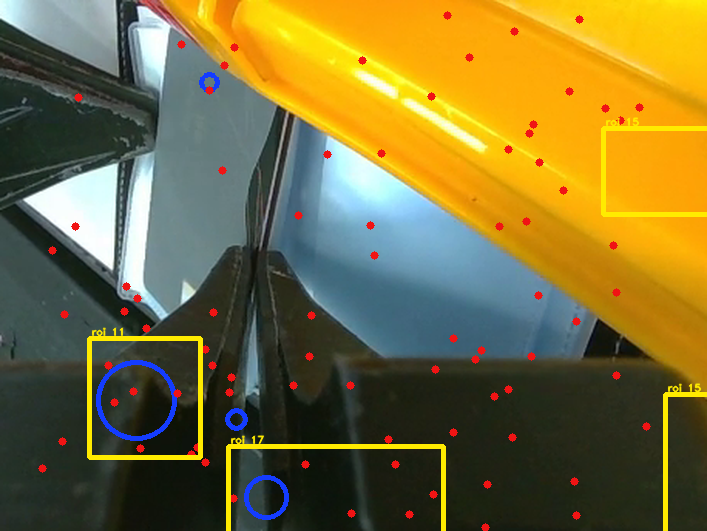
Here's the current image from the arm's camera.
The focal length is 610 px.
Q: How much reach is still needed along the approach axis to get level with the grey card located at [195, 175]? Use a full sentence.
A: Measured along the approach axis, the fingertips are short of the grey card located at [195, 175] by 31mm.
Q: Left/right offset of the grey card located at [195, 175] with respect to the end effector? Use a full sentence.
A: Compared with the fingertips, the grey card located at [195, 175] sits off to the side by 17mm to the left.
